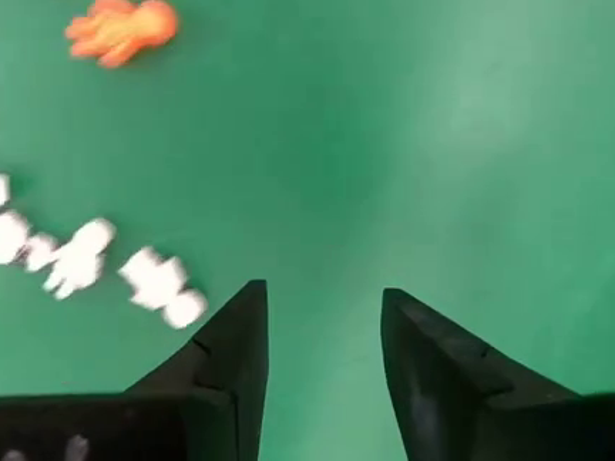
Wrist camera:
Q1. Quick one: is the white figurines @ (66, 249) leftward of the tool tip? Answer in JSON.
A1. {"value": true}

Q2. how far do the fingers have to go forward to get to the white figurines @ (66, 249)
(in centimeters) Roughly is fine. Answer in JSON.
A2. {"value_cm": 8}

